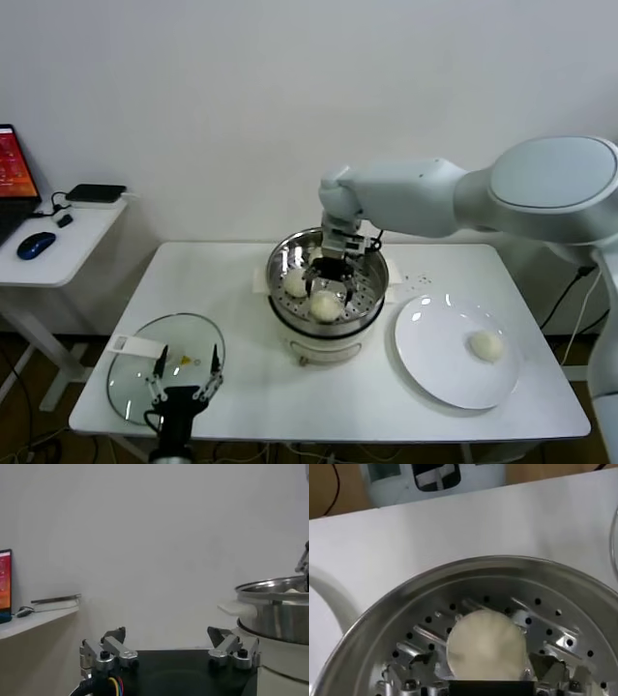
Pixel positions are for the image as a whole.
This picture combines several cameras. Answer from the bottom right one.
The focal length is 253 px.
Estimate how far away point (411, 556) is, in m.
0.405
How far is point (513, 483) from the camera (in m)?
1.189
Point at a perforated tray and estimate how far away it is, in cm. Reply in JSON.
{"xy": [561, 628], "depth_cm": 26.0}
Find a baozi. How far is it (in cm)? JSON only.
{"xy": [486, 645], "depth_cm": 24.2}
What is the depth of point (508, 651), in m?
0.241
